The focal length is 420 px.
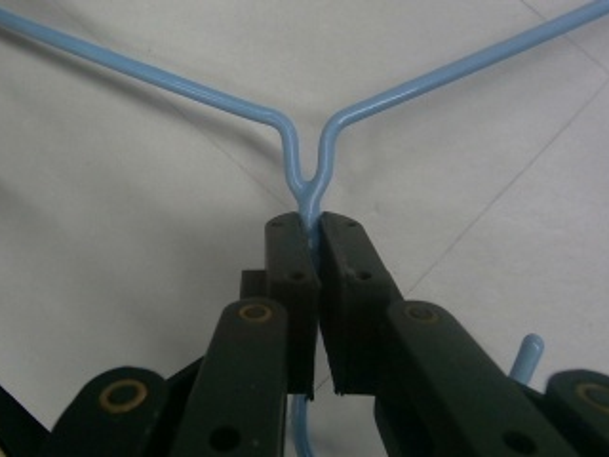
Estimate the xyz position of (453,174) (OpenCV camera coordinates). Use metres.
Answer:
(0.045, -0.016, 0.128)

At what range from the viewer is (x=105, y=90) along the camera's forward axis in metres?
0.127

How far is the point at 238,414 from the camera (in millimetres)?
48

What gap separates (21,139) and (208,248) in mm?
72

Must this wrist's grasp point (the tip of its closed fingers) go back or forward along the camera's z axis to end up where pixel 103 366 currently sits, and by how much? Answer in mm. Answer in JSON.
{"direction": "forward", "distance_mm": 18}

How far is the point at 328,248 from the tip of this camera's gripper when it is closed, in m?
0.028

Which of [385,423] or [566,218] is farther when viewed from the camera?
[566,218]

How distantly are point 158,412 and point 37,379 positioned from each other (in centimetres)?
11.1

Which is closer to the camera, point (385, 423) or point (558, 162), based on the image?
point (385, 423)

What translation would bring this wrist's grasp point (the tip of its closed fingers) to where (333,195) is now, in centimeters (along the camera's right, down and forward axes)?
(0.9, -1.7, 1.6)

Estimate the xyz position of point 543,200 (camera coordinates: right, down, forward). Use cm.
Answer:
(7.1, -0.8, 12.9)

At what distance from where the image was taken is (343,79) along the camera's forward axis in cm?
12.7

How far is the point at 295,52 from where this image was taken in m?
0.127

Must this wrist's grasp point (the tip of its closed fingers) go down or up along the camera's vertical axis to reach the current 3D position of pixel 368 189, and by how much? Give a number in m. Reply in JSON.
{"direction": "up", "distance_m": 0.018}

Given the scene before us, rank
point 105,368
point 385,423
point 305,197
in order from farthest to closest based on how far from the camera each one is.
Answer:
point 105,368
point 305,197
point 385,423

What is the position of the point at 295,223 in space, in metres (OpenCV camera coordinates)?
(-0.002, -0.001, 0.095)

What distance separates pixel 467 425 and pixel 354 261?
3.5 centimetres

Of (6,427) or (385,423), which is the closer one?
(385,423)

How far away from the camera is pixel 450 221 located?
12.9cm

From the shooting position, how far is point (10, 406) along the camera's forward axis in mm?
133

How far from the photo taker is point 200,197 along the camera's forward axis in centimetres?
12.9

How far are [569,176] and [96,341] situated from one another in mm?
156

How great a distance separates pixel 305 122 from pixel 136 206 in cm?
6.0

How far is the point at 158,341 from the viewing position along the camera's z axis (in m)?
0.130

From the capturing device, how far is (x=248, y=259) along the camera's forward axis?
12.9 cm

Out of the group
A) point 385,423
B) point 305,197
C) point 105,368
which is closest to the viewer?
point 385,423
